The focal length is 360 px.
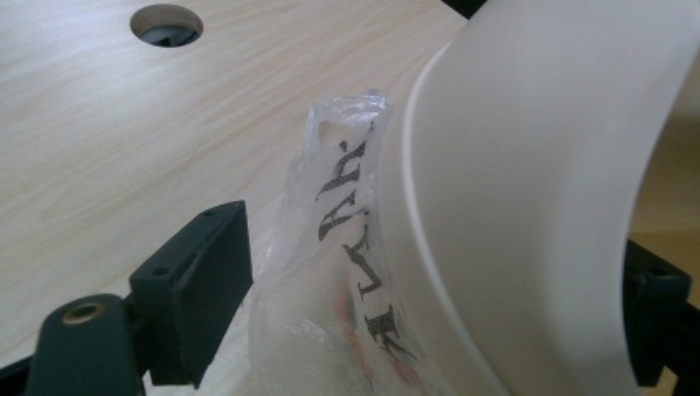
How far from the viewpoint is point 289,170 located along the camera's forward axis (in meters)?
0.229

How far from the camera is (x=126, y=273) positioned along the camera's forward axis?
17.8cm

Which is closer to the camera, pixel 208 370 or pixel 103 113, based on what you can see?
pixel 208 370

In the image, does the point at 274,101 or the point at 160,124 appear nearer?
the point at 160,124

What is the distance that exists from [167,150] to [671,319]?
0.763 ft

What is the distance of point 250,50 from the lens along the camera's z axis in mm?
276

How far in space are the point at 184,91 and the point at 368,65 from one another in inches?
5.79

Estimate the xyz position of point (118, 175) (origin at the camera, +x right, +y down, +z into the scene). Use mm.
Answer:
(-131, -13, 201)

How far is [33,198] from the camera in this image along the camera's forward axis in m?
0.184

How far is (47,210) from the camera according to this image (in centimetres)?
18.3

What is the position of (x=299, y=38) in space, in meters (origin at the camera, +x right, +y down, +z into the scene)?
(-0.042, -0.132, 0.296)

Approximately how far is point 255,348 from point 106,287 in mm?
79

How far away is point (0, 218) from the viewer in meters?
0.176

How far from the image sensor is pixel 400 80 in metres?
0.302

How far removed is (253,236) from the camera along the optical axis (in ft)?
0.664

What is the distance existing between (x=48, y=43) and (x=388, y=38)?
0.255 meters

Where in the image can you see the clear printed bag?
[339,248]

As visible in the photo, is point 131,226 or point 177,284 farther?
point 131,226
